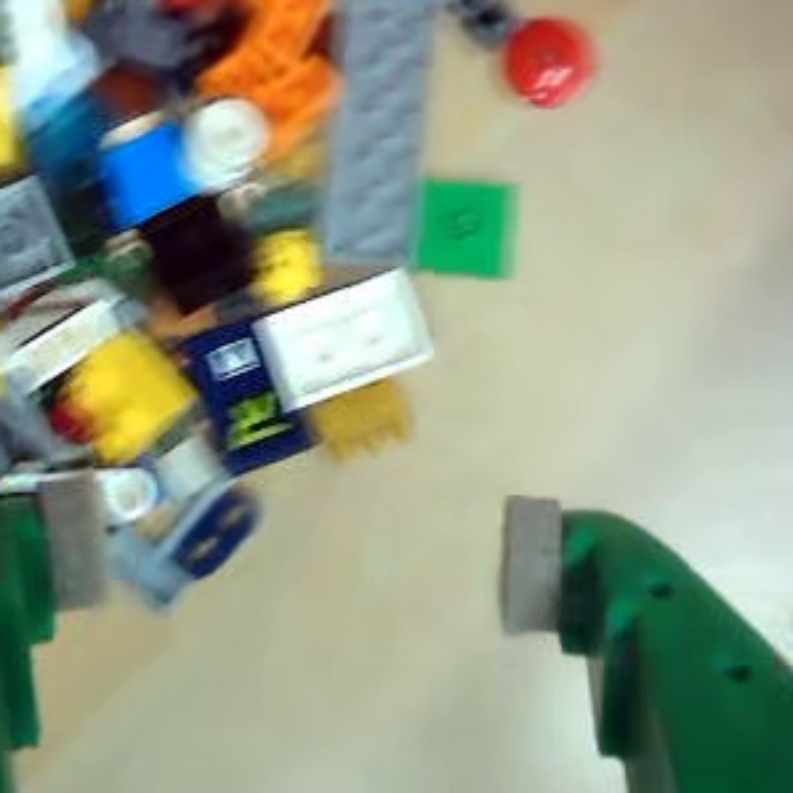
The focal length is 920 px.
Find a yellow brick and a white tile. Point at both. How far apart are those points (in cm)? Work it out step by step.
Yellow brick: pixel (129, 389), depth ~ 17.6 cm
White tile: pixel (341, 344), depth ~ 17.7 cm
Difference in the image plane ~ 4.2 cm
Depth difference = 17.7 - 17.6 = 0.1 cm
Straight-line distance = sqrt(difference in the image plane**2 + depth difference**2) = sqrt(4.2**2 + 0.1**2) = 4.2 cm
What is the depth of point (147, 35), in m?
0.180
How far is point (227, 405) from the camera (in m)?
0.178
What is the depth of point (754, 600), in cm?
16.8
